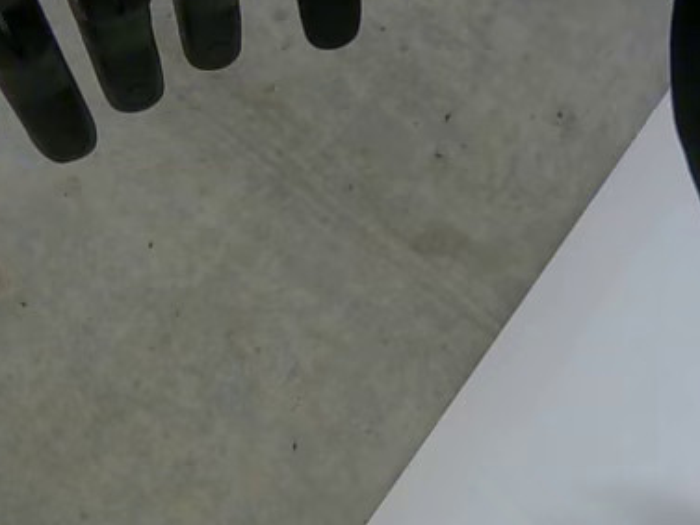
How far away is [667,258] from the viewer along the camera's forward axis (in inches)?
19.57

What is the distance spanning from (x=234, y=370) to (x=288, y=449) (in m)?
0.09

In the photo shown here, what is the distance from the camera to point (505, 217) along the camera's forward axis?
2.396ft

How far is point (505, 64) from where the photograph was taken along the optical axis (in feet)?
2.44

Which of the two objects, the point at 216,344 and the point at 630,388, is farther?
the point at 216,344

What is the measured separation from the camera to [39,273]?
2.135 feet

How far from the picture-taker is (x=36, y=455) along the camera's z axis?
636 millimetres

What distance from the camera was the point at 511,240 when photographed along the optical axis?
2.392 ft

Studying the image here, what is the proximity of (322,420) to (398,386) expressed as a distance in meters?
0.08

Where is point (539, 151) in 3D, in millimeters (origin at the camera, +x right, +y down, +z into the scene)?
(190, -111, 742)

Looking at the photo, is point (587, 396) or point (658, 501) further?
point (587, 396)

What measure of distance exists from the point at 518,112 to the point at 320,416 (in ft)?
1.18

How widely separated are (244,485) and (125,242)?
24.9 centimetres

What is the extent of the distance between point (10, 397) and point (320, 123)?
1.241 feet

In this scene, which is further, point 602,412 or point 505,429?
point 505,429

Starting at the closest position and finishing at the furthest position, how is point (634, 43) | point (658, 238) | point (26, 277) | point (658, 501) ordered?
1. point (658, 501)
2. point (658, 238)
3. point (26, 277)
4. point (634, 43)

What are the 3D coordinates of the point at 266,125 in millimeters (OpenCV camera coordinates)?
(-78, -128, 698)

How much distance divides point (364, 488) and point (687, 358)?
1.223 ft

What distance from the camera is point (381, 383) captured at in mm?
694

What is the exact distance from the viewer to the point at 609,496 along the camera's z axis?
0.37 m

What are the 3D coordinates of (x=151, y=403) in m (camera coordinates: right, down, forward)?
(-0.181, 0.129, 0.657)

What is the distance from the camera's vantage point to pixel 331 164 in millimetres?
705

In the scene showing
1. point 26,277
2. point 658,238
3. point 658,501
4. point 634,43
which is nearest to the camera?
point 658,501
